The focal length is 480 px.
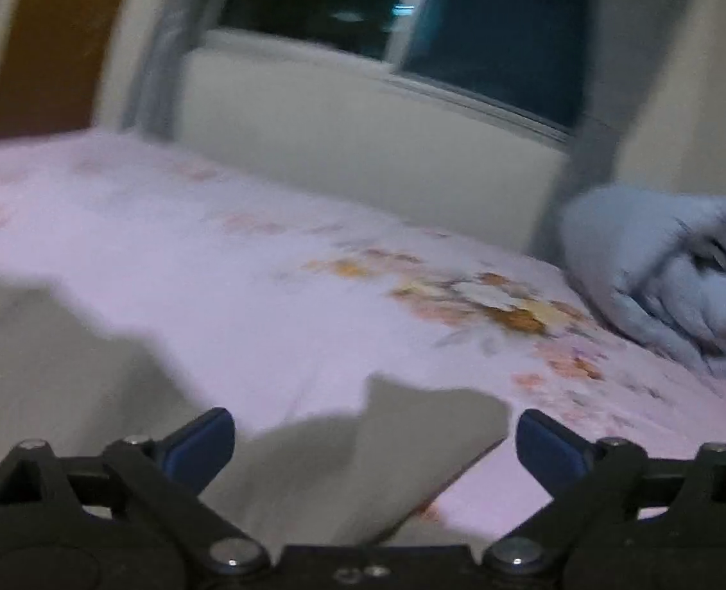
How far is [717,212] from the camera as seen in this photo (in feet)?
2.262

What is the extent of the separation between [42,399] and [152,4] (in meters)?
2.009

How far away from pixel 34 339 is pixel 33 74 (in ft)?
7.382

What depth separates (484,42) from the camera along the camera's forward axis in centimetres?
165.2

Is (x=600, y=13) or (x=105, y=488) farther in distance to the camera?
(x=600, y=13)

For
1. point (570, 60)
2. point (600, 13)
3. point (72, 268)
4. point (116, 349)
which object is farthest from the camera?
point (570, 60)

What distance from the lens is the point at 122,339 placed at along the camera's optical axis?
1.006 ft

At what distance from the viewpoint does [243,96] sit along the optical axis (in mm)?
1738

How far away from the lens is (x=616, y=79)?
57.57 inches

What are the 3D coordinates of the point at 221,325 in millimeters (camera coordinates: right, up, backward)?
(-142, -30, -462)

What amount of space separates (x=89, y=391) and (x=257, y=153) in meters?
1.655

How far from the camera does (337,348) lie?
0.485m

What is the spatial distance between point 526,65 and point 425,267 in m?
1.272

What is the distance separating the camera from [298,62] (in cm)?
169.8

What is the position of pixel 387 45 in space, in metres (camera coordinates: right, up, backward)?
(0.088, 0.986, -1.700)

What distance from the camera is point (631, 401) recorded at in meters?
0.559

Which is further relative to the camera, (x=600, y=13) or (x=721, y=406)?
(x=600, y=13)

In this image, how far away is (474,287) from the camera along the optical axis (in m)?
0.854

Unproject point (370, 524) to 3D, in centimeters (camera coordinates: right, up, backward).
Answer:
(0.3, -14.2, -27.1)

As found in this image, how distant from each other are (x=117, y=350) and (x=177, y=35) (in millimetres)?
1753

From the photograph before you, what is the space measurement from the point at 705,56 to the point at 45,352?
2.264m

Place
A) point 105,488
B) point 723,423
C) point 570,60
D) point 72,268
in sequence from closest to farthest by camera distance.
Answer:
1. point 105,488
2. point 72,268
3. point 723,423
4. point 570,60

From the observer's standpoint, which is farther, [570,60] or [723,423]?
[570,60]
